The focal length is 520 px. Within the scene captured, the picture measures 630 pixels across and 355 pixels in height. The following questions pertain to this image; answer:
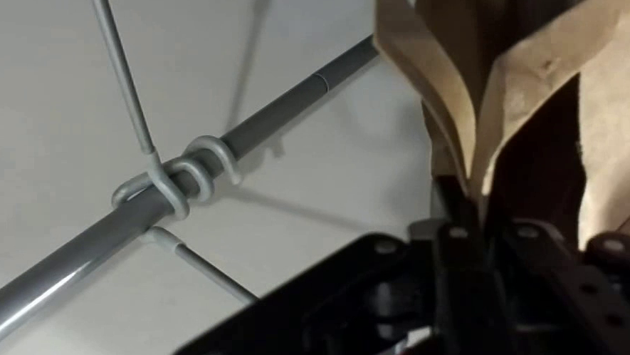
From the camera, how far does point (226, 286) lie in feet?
1.253

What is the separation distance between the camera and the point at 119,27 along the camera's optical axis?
67.5 cm

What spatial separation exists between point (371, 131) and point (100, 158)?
39.3 centimetres

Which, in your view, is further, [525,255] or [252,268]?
[252,268]

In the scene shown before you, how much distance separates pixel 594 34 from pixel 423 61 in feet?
0.149

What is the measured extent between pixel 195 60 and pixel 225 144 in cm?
25.3

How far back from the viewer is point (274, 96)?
75.2cm

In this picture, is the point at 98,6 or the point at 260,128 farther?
the point at 260,128

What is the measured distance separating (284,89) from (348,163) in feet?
0.468

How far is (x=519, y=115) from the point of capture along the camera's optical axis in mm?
129

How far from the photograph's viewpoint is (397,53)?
144mm

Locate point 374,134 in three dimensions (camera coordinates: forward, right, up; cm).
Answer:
(82.0, 9.4, 6.8)

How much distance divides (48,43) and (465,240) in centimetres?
62.3

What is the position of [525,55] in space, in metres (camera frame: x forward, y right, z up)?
(0.127, 0.053, 0.031)

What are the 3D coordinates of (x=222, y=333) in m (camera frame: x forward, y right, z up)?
(0.095, -0.016, -0.027)

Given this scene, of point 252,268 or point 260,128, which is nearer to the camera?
point 260,128

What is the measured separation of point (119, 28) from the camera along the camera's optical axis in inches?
26.56

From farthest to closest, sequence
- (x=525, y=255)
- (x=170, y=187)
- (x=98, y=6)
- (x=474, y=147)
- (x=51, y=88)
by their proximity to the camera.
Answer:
(x=51, y=88) > (x=170, y=187) > (x=98, y=6) > (x=474, y=147) > (x=525, y=255)

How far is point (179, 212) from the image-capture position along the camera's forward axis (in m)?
0.461

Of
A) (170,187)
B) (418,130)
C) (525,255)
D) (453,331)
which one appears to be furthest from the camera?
(418,130)

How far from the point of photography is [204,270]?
39.9cm

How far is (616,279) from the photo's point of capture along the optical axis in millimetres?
109

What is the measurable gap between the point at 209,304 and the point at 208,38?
362 millimetres
